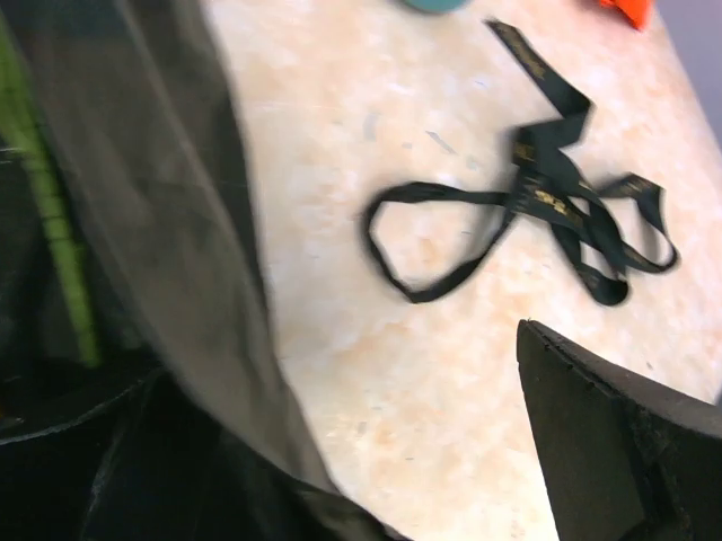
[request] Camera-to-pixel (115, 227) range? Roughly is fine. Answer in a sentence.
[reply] The camera is separated from pixel (115, 227) by 206mm.
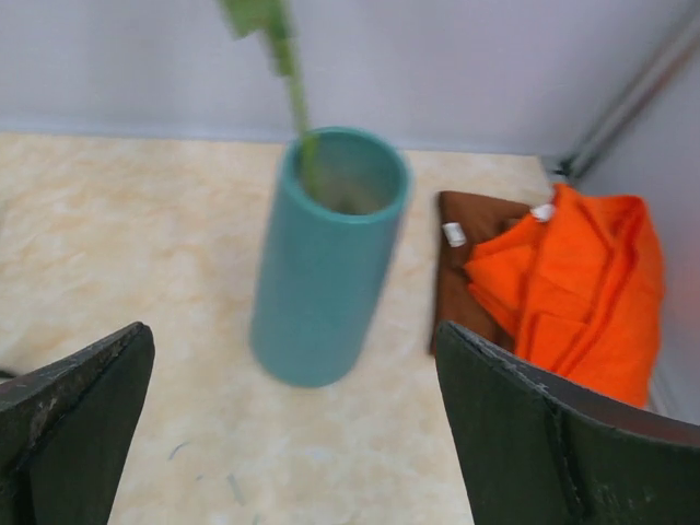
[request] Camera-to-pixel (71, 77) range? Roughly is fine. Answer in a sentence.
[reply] The camera is separated from pixel (71, 77) by 463mm.
